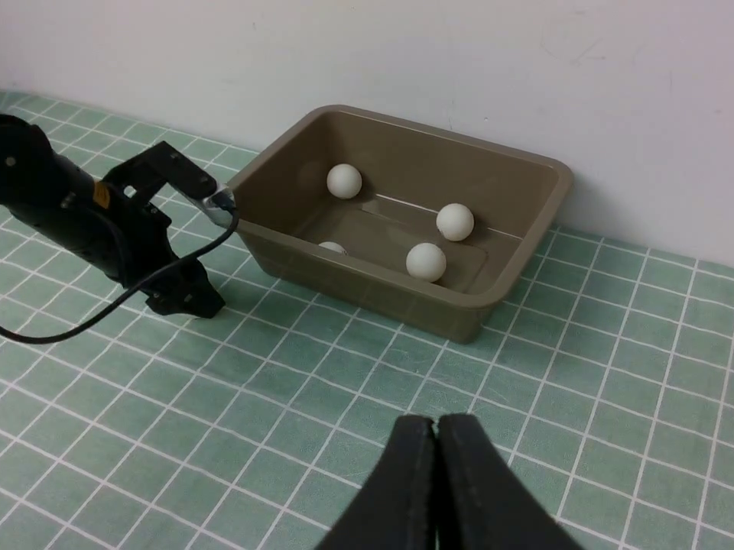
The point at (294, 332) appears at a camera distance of 26 in.
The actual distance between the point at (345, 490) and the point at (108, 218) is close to 11 in.
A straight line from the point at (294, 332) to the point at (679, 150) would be 16 in long.
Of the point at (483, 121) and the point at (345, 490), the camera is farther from the point at (483, 121).
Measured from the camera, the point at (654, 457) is 21 in away.
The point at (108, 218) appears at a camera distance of 21 in.
